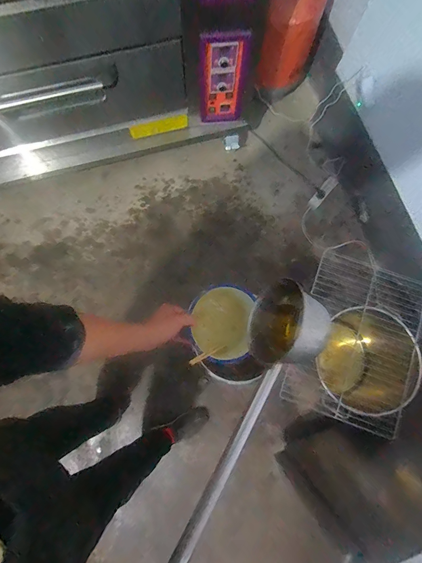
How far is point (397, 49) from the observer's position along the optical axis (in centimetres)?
110.4

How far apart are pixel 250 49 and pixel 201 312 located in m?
0.967

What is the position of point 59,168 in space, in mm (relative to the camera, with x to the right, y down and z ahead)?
(-719, -536, 1413)

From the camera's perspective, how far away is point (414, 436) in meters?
1.238

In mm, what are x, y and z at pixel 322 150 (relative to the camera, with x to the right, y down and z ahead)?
(592, -694, 1580)

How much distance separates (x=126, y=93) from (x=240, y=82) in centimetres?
44.6

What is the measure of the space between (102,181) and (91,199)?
11.2cm

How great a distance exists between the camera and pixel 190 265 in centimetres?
155.7

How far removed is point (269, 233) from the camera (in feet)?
5.032

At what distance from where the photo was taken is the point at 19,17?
822 mm

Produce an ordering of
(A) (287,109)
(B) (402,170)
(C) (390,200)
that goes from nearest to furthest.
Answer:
(B) (402,170), (C) (390,200), (A) (287,109)

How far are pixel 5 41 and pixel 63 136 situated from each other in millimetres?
409

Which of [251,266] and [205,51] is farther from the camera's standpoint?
[251,266]

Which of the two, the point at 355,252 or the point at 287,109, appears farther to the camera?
the point at 287,109

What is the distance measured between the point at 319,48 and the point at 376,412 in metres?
1.684

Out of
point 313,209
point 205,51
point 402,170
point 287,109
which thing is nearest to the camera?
point 205,51

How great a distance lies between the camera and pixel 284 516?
4.178ft

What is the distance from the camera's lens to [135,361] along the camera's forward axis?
1.356m

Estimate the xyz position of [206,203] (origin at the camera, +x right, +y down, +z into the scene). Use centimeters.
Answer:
(-2.4, -40.5, 155.1)

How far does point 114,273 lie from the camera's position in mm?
1490

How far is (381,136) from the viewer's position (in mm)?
1245

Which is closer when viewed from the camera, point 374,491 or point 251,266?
point 374,491

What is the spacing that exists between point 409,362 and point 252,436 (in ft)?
2.594
